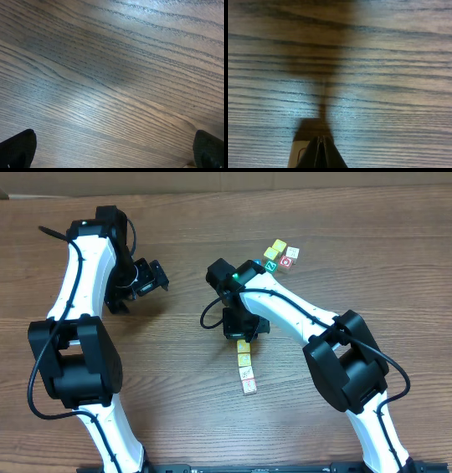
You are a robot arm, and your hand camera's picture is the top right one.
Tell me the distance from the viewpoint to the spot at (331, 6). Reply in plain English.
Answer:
It's roughly 7.3 cm from the lens.
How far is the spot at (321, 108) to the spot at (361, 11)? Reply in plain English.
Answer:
roughly 5.8 cm
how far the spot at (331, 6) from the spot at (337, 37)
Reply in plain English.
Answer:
Roughly 1.4 cm in a straight line.
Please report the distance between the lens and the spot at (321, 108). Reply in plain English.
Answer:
Its depth is about 9.9 cm.
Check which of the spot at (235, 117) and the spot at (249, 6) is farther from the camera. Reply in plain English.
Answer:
The spot at (235, 117) is more distant.
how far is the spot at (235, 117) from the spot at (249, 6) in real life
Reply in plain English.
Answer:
Around 7.0 cm.
